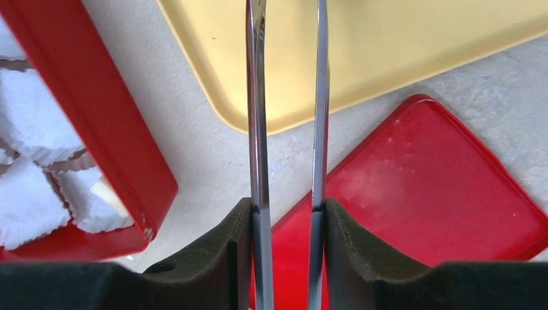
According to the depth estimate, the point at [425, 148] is 24 cm from the camera.
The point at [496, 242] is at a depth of 28 cm.
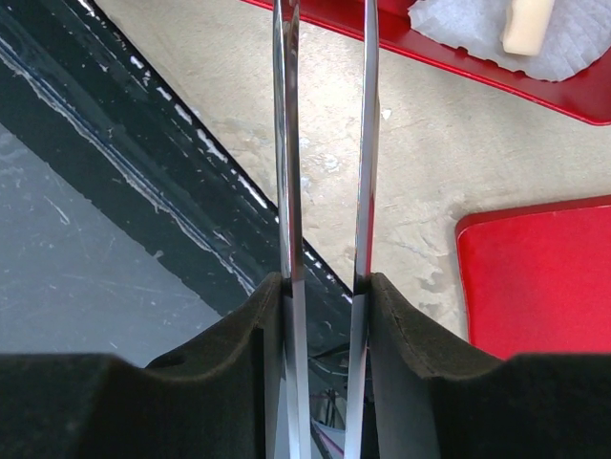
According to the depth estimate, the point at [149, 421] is 4 cm from the camera.
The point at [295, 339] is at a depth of 12 cm.
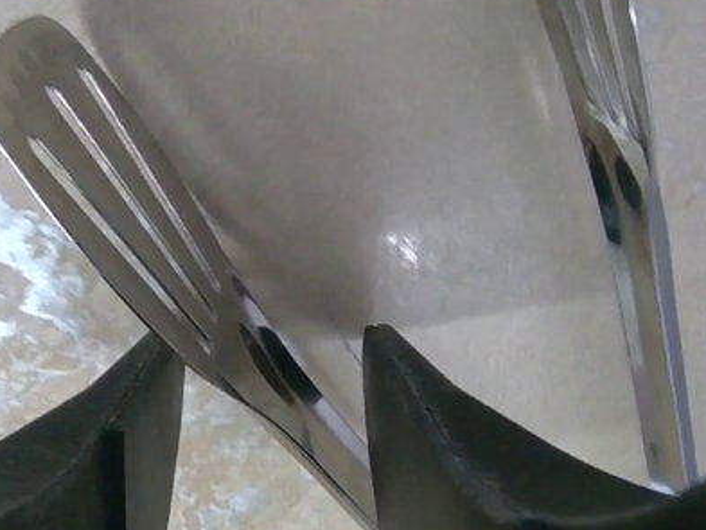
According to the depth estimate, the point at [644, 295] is 16 cm from the camera.
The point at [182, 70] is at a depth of 13 cm.
